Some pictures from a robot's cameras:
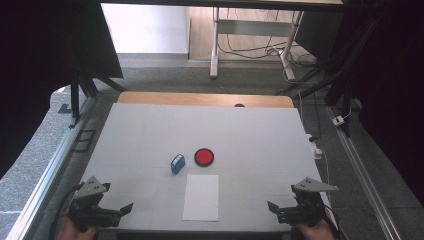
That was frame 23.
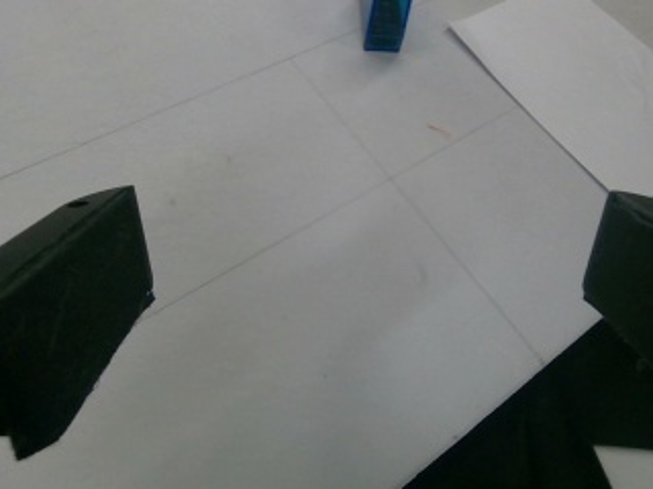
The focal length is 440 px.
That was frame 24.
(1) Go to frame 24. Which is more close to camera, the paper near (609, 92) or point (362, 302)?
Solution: point (362, 302)
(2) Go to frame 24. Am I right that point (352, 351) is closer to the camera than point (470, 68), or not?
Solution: yes
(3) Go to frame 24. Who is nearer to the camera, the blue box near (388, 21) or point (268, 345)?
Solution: point (268, 345)
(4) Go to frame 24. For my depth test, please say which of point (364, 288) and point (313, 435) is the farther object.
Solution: point (364, 288)
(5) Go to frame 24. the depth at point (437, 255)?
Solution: 0.198 m
